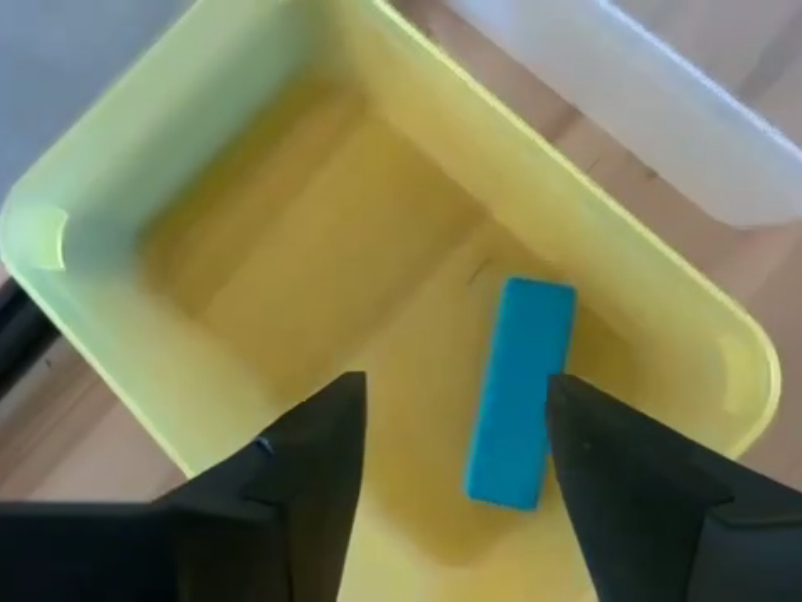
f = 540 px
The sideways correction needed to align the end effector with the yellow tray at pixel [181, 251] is 10.3 cm to the left.
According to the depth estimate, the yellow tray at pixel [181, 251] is 21.1 cm from the camera.
